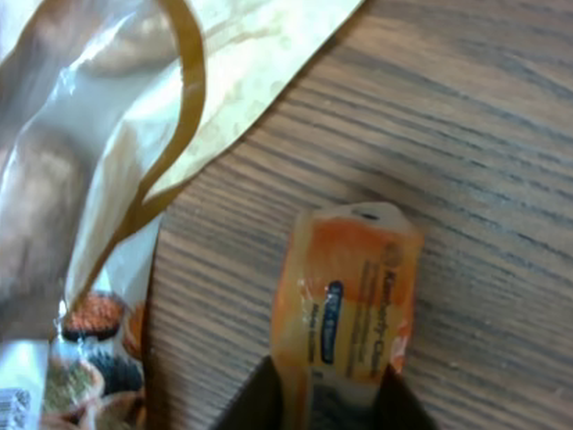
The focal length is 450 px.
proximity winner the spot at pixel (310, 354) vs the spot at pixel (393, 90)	The spot at pixel (310, 354).
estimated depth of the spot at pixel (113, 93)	120 mm.
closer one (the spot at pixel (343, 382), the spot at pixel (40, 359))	The spot at pixel (343, 382).
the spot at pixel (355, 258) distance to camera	75 mm.
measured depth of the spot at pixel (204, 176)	141 mm.
